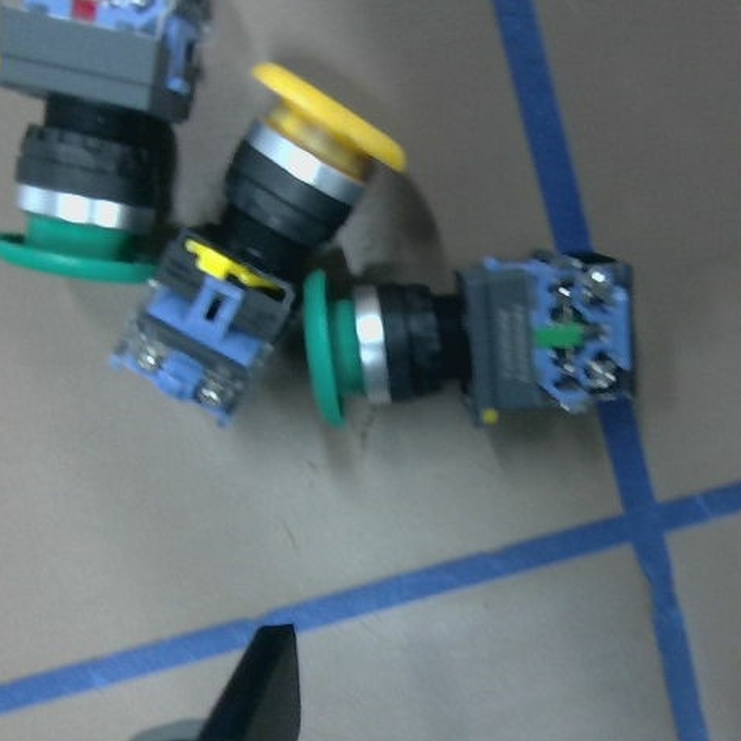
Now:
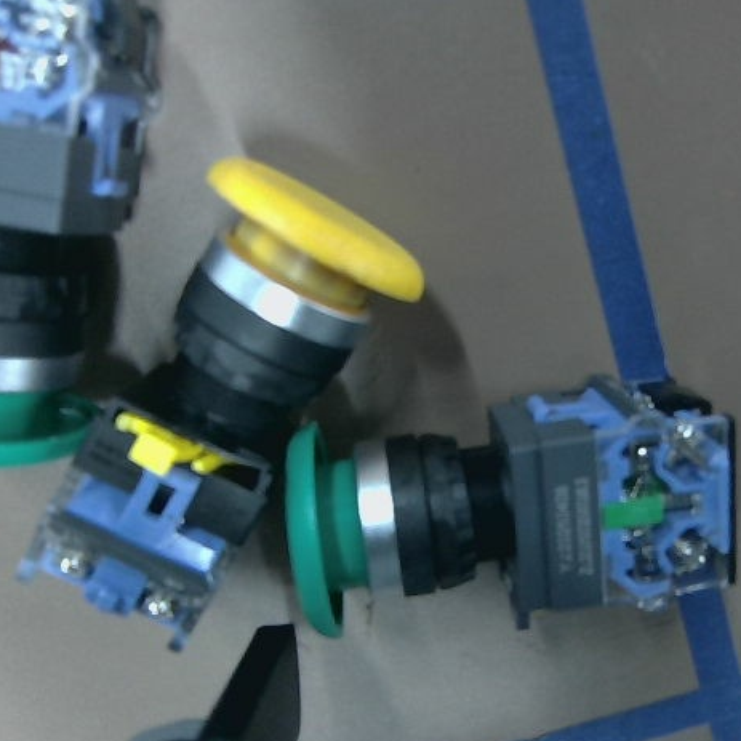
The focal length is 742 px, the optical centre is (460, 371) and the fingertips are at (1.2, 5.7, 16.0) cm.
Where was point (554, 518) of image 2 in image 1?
[499, 336]
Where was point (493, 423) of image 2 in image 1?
[457, 278]
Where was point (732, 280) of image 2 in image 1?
[639, 178]
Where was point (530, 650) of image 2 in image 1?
[489, 475]
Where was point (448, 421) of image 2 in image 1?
[424, 278]
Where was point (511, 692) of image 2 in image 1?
[474, 509]
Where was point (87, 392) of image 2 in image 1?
[156, 241]
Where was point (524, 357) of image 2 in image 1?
[482, 233]
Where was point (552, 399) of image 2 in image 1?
[502, 259]
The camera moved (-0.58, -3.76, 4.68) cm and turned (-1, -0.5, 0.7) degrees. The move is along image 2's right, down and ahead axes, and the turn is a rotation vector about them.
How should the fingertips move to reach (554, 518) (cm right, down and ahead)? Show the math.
Same point in image 1: (499, 336)
Lens distortion: small
Without the rotation = (499, 336) rotated by (1, 0.5, -0.7) degrees = (505, 322)
Shift in y = 322 - 518 = -196 px
Pixels from centre = 322 - 371 = -49 px
Depth = (focal length * move down - pixels from centre * move ahead) / shift = (742 * (-3.76) - (-49) * 4.68) / (-196) = (-2789.92 - (-229.32)) / (-196) = -2560.6 / (-196) = 13.1 cm
Right of the camera = (x - centre x) * depth / focal length = (554 - 460) * 13.1 / 742 = 1.7 cm
Down from the camera = (y - centre y) * depth / focal length = (518 - 371) * 13.1 / 742 = 2.6 cm
Offset = (right, down, depth) - fingertips = (1.7, 2.6, 13.1) - (1.2, 5.7, 16.0) = (0.5, -3.1, -2.9) cm
Between the fingers? no
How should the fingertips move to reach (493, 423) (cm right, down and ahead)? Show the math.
Same point in image 1: (457, 278)
Lens distortion: small
Without the rotation = (457, 278) rotated by (1, 0.5, -0.7) degrees = (462, 265)
Shift in y = 265 - 423 = -158 px
Pixels from centre = 265 - 371 = -106 px
Depth = (focal length * move down - pixels from centre * move ahead) / shift = (742 * (-3.76) - (-106) * 4.68) / (-158) = (-2789.92 - (-496.08)) / (-158) = -2293.84 / (-158) = 14.5 cm
Right of the camera = (x - centre x) * depth / focal length = (493 - 460) * 14.5 / 742 = 0.6 cm
Down from the camera = (y - centre y) * depth / focal length = (423 - 371) * 14.5 / 742 = 1.0 cm
Offset = (right, down, depth) - fingertips = (0.6, 1.0, 14.5) - (1.2, 5.7, 16.0) = (-0.6, -4.7, -1.5) cm
Between the fingers? no
